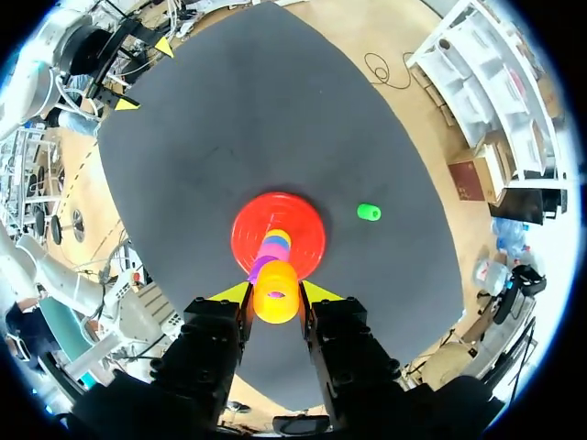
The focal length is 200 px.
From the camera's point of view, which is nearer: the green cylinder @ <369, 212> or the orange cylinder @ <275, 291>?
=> The orange cylinder.
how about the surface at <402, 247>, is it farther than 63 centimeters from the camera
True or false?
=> False.
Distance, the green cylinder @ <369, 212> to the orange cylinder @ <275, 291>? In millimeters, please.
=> Roughly 257 millimeters.
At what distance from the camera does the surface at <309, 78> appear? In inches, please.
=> Roughly 12.6 inches.
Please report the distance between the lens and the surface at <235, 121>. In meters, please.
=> Roughly 0.339 meters.
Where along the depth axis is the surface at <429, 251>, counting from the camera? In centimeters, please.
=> Roughly 34.0 centimeters.
